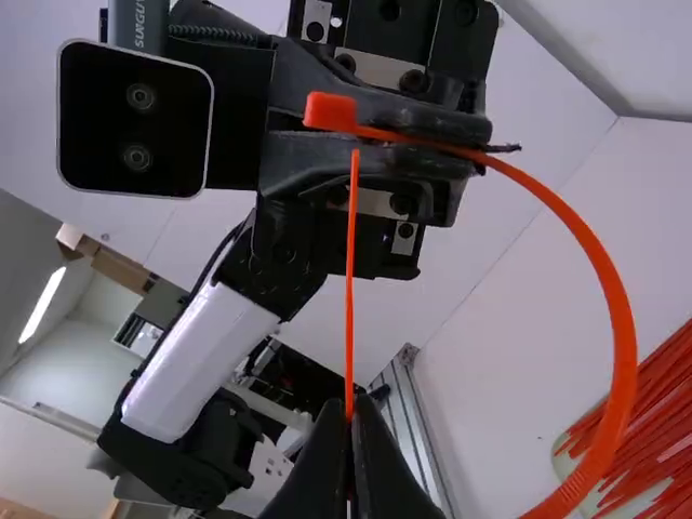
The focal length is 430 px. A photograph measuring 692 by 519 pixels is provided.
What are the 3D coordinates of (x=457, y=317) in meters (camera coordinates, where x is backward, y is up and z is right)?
(-0.914, -0.114, 0.238)

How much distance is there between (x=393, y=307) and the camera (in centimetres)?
93.0

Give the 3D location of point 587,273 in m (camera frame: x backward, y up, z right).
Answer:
(-0.672, -0.014, 0.383)

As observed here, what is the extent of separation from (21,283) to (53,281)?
383 millimetres

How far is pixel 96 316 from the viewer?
5136mm

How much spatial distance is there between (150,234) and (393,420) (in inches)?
23.86

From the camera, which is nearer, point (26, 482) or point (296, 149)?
point (296, 149)

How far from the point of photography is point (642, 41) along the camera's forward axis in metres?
0.602

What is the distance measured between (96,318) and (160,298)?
13.657 feet

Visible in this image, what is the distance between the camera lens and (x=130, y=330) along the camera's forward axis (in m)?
5.132

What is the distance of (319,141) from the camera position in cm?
9.8

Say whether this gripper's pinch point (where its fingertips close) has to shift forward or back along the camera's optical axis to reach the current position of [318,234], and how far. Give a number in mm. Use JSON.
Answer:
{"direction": "forward", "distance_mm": 57}

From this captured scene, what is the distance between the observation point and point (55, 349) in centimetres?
460.4

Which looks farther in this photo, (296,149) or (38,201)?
(38,201)

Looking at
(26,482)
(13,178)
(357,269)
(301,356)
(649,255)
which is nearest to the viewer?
(357,269)

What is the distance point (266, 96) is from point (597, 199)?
751 mm

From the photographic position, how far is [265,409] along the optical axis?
4.207 feet

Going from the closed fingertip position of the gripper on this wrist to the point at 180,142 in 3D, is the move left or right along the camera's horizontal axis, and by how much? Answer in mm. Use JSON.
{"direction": "left", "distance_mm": 54}

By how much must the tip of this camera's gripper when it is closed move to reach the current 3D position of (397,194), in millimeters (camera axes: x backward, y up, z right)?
(-41, 57, 15)

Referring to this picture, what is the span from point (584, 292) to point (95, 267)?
2.811m

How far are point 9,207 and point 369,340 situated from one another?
312.5cm

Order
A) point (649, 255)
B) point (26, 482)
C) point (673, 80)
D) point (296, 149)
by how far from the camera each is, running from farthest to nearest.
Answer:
point (26, 482)
point (673, 80)
point (649, 255)
point (296, 149)

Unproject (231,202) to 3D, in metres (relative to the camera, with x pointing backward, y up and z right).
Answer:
(-0.817, 0.119, -0.222)

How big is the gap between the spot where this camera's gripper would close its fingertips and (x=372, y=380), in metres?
0.940

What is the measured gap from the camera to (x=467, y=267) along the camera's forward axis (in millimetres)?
901

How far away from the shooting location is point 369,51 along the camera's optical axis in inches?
5.53

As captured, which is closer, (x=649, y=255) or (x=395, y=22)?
(x=395, y=22)
